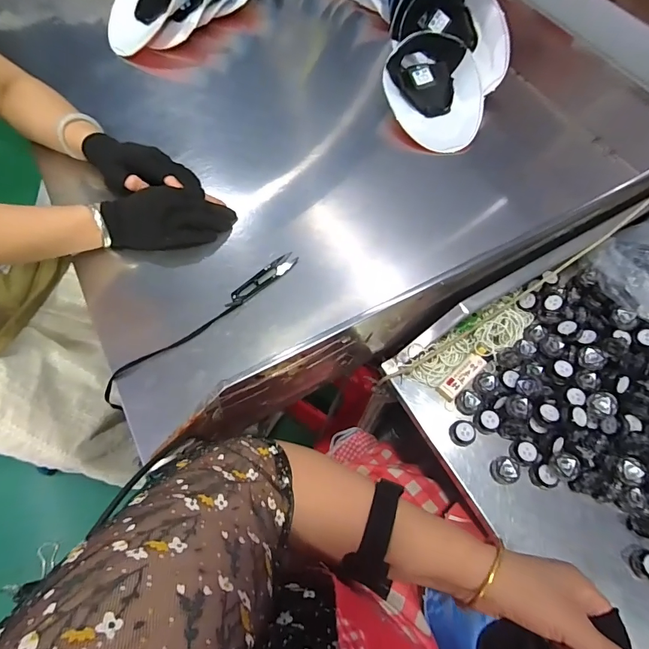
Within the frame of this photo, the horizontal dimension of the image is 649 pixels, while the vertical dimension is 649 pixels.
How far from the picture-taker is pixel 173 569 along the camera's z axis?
17.6cm

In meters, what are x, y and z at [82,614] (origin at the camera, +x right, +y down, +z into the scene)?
(-0.090, 0.108, 0.147)

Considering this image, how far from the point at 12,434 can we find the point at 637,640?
0.84 m

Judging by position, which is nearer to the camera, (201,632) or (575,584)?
(201,632)

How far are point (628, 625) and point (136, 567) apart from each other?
47.2cm

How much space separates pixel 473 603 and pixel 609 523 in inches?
8.35

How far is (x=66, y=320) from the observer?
73.3 centimetres

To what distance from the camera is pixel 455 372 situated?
18.76 inches

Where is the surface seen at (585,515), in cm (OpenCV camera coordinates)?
(27.5, 20.1, 41.5)

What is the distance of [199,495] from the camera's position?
9.05 inches

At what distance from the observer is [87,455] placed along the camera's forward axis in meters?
0.67

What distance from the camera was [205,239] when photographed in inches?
21.21

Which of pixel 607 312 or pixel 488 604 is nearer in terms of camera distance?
pixel 488 604

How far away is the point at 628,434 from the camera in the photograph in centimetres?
41.5

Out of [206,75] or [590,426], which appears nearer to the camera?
[590,426]

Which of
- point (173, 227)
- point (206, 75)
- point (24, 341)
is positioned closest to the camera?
point (173, 227)

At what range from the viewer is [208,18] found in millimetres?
741

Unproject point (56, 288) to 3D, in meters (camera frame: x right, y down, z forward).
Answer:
(-0.488, -0.066, 0.718)

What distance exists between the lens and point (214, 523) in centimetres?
21.6

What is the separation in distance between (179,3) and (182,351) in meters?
0.64

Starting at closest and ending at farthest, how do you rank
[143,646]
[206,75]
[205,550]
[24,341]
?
[143,646] → [205,550] → [24,341] → [206,75]

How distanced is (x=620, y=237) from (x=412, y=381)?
32.0cm

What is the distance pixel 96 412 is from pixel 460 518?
2.074 feet
